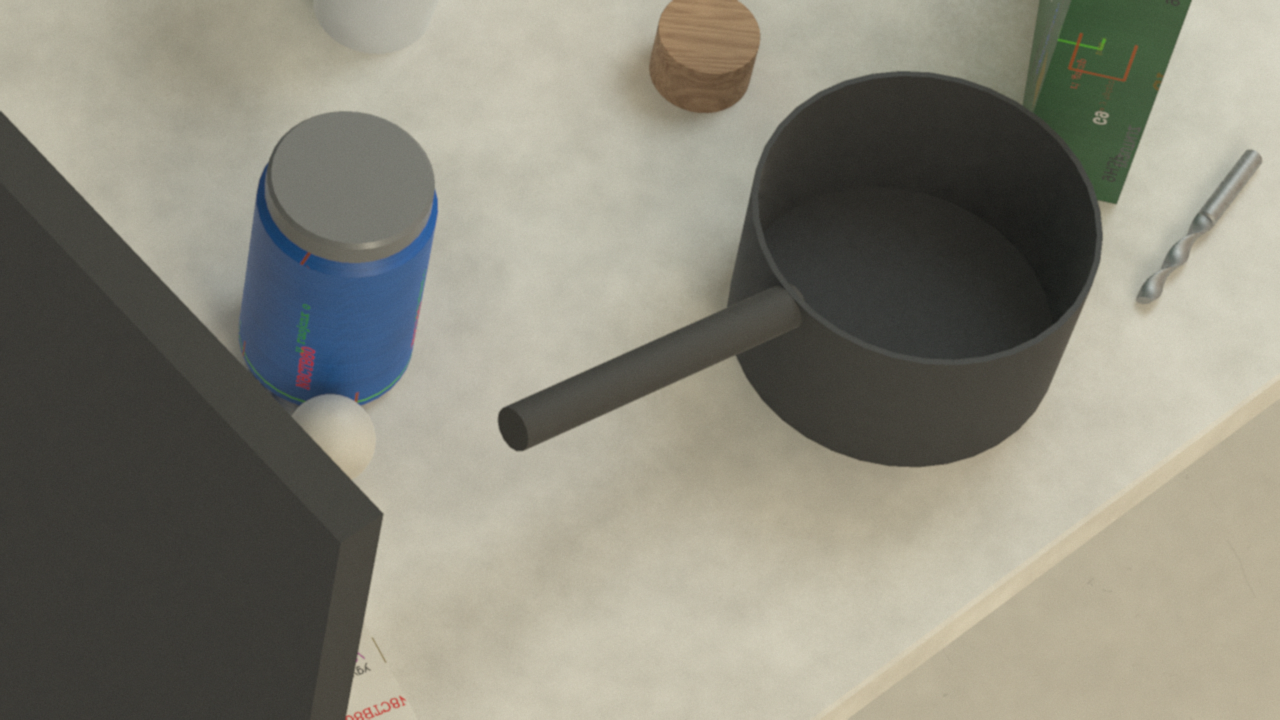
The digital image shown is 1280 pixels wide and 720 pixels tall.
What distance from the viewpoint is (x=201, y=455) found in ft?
6.403

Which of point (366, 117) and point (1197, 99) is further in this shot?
point (1197, 99)

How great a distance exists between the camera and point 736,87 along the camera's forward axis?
2686 mm

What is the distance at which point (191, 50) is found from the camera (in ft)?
8.772

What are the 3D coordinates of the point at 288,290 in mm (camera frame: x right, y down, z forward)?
(-163, -32, 2490)

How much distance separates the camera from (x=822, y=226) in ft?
8.735

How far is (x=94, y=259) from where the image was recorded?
6.394ft

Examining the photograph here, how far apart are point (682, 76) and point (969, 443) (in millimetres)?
243

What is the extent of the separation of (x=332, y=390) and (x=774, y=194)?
24.7 cm

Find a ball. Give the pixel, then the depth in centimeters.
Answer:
(339, 430), 251.5 centimeters

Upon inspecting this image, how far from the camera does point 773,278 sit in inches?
99.79

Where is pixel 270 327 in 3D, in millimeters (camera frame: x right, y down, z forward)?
(-173, -15, 2524)

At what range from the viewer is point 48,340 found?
6.578ft

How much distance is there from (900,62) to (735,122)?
97mm

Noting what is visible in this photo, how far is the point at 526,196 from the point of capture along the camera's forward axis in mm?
2653

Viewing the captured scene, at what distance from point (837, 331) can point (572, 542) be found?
0.162 meters

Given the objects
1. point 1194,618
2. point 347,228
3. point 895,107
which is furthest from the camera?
point 1194,618

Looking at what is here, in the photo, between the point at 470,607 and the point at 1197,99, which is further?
the point at 1197,99
